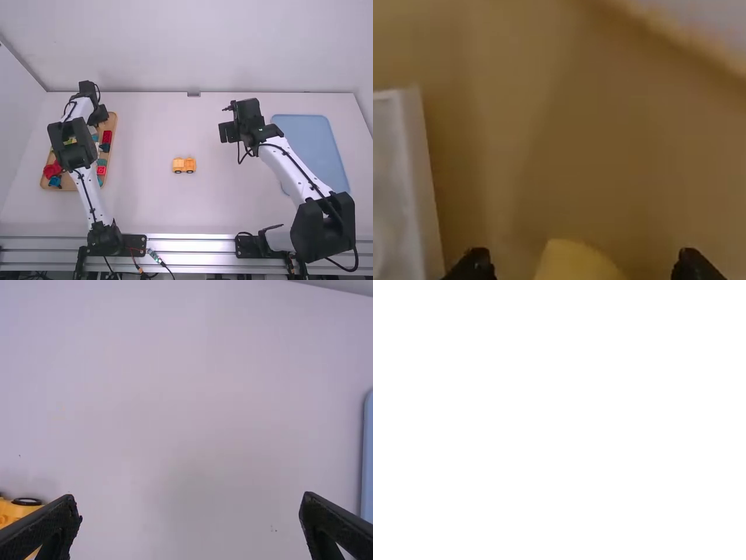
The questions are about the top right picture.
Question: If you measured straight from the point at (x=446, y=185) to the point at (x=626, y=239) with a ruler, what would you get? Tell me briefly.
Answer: It comes to 4.0 centimeters.

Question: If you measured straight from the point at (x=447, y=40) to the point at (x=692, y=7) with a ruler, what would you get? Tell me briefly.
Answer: It comes to 5.1 centimeters.

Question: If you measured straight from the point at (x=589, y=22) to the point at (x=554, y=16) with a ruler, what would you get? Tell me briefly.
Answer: It comes to 0.7 centimeters.

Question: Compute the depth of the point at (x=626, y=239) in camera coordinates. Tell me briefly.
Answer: Estimated at 10.3 centimeters.

